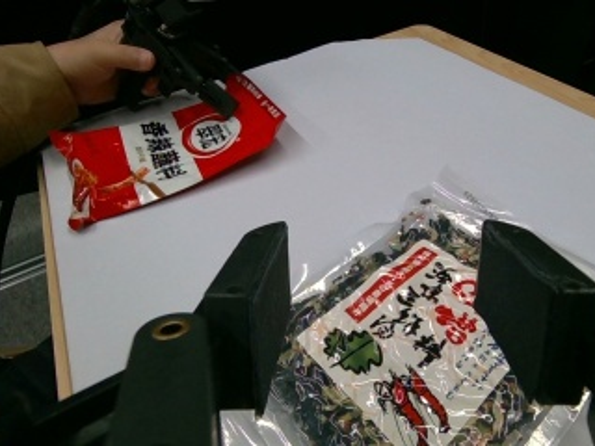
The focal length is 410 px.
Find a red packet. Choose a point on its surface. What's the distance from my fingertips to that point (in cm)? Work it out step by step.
Where the fingertips would meet: at (382, 246), depth ≈ 11.2 cm
Red packet: at (136, 162), depth ≈ 39.7 cm
Ahead = object depth - fingertip depth = 39.7 - 11.2 = 28.5 cm
Right of the fingertips ≈ -22.0 cm
Down from the fingertips ≈ -6.6 cm
Total distance = √(ahead² + right² + down²) = √(28.5² + (-22.0)² + (-6.6)²) = 36.6 cm
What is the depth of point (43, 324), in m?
1.06
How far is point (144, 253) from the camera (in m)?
0.33
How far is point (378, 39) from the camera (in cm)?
59.7
